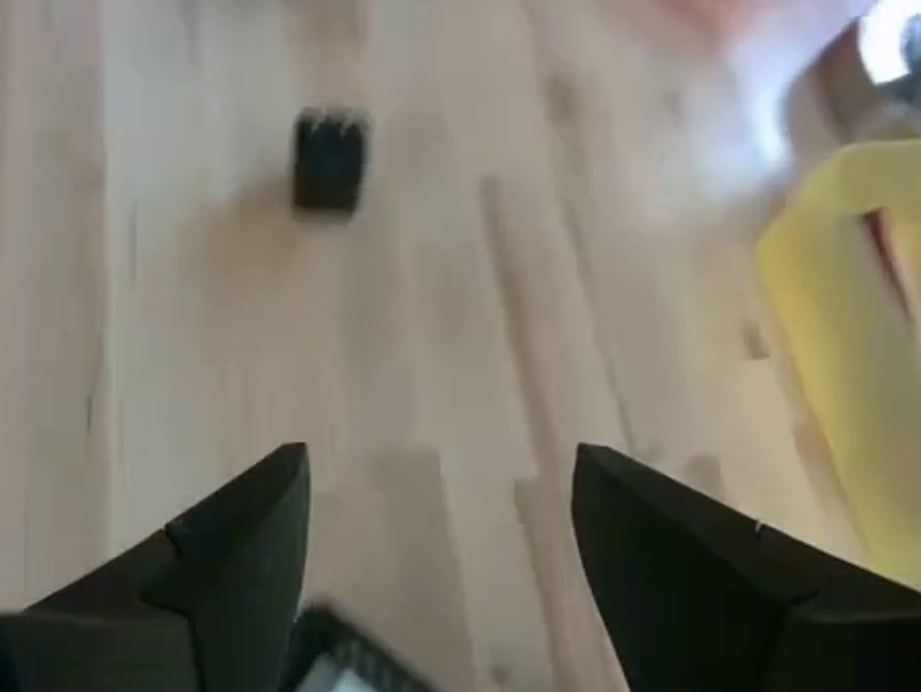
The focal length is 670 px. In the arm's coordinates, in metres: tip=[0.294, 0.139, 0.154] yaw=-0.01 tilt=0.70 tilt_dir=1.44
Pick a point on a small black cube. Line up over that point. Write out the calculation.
Small black cube: pixel (328, 132)
Spot straight below the gripper: (371, 553)
Error right in the image ≈ -0.025 m
Error up in the image ≈ 0.170 m
Image right, in the arm's axes = (cos(yaw), sin(yaw)) = (cos(-0.01), sin(-0.01)) = (1.000, -0.010)
Image up, in the arm's axes = (-sin(yaw), cos(yaw)) = (0.010, 1.000)
Move = error right · image right + error up · image up = -0.025 · (1.000, -0.010) + 0.170 · (0.010, 1.000) = (-0.023, 0.170) m
New position = tip + move = (0.294, 0.139) + (-0.023, 0.170) = (0.271, 0.309) m
Distance to move = √((-0.023)² + 0.170²) = 0.172 m
Lined up to begin with (within 0.02 m)? 0.172 ≥ 0.02, so no
